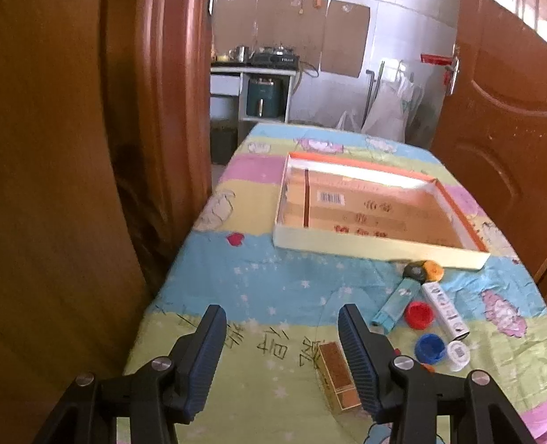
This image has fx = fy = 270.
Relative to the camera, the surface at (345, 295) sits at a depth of 264 mm.
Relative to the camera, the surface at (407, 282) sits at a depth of 270 mm.
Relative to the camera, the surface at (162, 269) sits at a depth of 280 mm.
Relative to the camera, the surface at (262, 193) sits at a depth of 408 mm.
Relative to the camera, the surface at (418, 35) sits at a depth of 1621 mm.
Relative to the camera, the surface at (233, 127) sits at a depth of 1955 mm.
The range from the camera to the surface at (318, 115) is 2105 mm.
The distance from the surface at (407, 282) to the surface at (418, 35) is 2368 mm.
